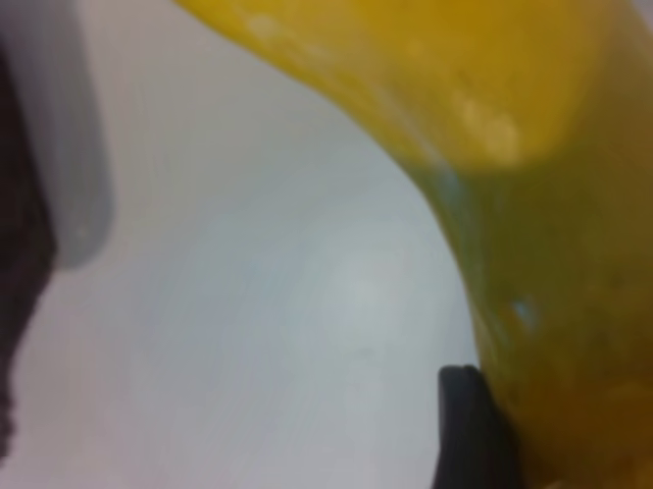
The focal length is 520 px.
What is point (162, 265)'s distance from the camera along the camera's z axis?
0.253 m

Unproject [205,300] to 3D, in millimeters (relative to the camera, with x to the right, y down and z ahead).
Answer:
(-61, 33, 255)

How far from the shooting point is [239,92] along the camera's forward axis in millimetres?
228

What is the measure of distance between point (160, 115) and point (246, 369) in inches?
5.04

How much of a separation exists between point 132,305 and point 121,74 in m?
0.110

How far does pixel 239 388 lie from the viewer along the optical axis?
0.867 ft

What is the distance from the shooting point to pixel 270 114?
0.229 metres

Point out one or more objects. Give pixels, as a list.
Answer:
- banana (531, 183)

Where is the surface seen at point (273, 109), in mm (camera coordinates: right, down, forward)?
(-24, -54, 228)

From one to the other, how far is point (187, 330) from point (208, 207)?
6.5 centimetres

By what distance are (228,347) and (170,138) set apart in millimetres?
105

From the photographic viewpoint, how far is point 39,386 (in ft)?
0.914

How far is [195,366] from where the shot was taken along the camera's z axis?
266 millimetres

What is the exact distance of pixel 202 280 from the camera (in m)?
0.253

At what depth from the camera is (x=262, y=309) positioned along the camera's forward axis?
0.251 meters
